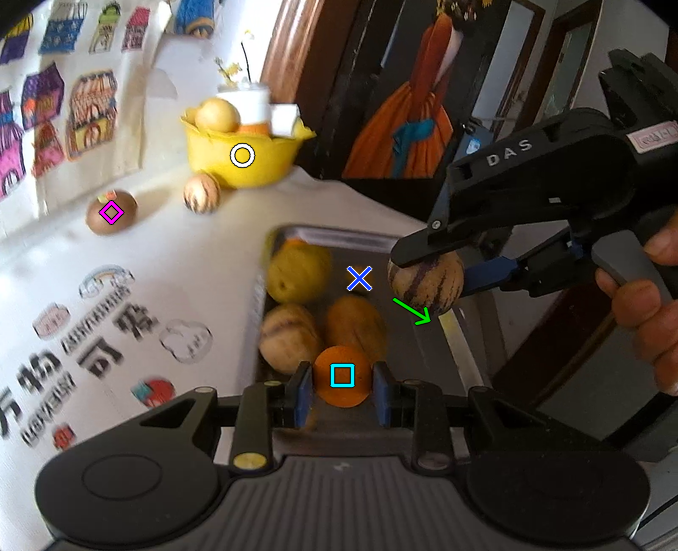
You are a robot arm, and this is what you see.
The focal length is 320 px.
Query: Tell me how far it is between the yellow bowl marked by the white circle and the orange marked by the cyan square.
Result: approx. 0.351m
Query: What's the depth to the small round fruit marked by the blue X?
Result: approx. 0.311m
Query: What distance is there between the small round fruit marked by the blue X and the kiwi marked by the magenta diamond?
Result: approx. 0.280m
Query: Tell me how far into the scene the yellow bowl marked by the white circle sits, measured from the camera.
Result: approx. 0.378m
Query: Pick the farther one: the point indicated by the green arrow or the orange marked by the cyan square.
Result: the point indicated by the green arrow
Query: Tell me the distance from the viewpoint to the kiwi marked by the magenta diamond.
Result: approx. 0.264m
